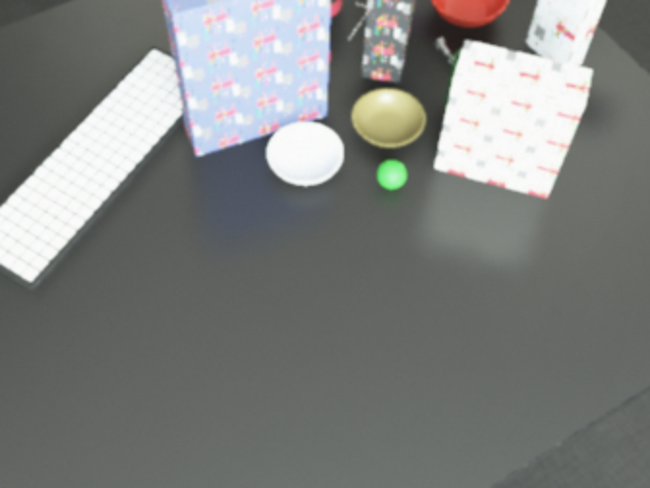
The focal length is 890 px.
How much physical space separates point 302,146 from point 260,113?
8.2 centimetres

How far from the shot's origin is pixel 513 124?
1176 mm

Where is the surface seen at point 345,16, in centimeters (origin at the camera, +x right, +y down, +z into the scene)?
(3.4, -37.5, 145.9)

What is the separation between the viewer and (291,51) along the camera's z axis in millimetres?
1198

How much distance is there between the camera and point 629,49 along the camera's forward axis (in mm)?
2455

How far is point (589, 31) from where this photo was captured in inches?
52.93

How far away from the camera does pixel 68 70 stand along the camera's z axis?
138.9 cm

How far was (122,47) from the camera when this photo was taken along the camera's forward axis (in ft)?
4.645

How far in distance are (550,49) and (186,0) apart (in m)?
0.612

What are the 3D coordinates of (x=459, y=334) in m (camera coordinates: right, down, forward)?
(0.174, 0.116, 1.174)

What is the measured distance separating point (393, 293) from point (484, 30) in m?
0.510

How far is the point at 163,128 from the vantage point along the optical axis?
131.3 cm

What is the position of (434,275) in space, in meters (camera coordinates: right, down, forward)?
(0.147, 0.043, 1.217)

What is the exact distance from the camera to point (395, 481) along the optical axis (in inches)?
42.37

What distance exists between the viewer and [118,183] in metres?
1.266
